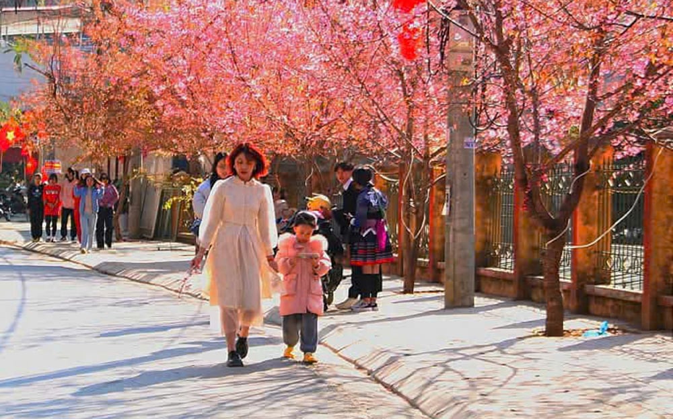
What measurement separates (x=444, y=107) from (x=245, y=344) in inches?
261

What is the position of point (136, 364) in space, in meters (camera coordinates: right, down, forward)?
(-1.71, 1.33, 11.00)

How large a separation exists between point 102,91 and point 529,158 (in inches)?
680

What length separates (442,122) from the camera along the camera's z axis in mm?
19422

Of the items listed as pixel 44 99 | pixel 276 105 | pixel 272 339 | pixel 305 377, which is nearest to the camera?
pixel 305 377

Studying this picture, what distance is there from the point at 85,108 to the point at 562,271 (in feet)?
64.6

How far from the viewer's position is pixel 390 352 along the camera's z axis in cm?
1152

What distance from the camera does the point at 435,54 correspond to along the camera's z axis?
17469mm

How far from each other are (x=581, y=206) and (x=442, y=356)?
15.2ft

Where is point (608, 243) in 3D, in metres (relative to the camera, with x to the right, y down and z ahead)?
(3.17, 0.40, 14.94)

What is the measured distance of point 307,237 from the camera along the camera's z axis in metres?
11.7

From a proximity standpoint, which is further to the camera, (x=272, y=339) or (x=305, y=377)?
(x=272, y=339)

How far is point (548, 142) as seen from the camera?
19906 mm

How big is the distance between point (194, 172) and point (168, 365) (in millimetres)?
23901

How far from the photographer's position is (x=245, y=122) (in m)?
22.8

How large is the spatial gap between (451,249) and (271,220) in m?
4.84

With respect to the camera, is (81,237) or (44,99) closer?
(81,237)

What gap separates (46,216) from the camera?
111 ft

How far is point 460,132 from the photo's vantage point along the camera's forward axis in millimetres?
15633

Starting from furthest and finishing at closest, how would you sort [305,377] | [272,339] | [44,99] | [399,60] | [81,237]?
[44,99]
[81,237]
[399,60]
[272,339]
[305,377]

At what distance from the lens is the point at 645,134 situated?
508 inches

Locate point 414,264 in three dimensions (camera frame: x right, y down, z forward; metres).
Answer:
(1.11, 0.78, 18.17)

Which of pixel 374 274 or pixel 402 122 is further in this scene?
pixel 402 122
